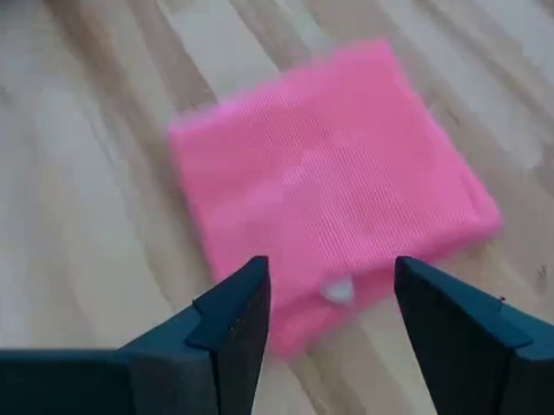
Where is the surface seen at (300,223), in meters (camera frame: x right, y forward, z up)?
(0.014, 0.207, -0.009)

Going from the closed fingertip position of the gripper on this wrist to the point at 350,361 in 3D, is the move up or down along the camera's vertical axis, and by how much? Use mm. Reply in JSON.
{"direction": "down", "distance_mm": 60}

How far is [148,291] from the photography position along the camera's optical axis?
0.220m

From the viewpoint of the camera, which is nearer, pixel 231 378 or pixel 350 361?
pixel 231 378

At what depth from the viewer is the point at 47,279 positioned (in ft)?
0.753

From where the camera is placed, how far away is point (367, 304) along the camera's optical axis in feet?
0.650

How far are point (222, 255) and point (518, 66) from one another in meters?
0.221

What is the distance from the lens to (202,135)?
9.19 inches

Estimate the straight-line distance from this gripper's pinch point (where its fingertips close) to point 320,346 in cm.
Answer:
10.3

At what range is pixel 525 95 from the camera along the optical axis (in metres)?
0.223

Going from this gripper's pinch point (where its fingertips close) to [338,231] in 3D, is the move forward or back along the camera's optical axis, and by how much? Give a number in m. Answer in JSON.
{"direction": "forward", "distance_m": 0.095}

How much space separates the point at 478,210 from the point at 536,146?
0.062 m

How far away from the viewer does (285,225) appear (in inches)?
8.19

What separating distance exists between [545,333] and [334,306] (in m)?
0.141

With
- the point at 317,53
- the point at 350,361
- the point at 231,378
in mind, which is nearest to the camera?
the point at 231,378

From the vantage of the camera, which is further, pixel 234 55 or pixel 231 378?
pixel 234 55

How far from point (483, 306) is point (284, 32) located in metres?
0.245

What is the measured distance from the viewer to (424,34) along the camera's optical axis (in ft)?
0.814

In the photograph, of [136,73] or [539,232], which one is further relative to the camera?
[136,73]

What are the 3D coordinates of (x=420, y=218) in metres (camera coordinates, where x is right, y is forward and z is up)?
(0.077, 0.195, -0.006)

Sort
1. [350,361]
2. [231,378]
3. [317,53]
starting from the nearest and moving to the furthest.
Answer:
1. [231,378]
2. [350,361]
3. [317,53]

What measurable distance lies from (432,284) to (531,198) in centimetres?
16.6

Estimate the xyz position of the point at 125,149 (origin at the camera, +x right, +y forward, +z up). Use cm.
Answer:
(-9.8, 25.1, 3.8)

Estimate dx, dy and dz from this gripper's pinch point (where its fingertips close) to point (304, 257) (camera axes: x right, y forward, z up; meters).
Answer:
(-0.003, 0.091, -0.007)

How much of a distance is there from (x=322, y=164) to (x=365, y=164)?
0.025m

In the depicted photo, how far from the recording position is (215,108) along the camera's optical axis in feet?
0.784

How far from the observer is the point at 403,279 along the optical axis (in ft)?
0.318
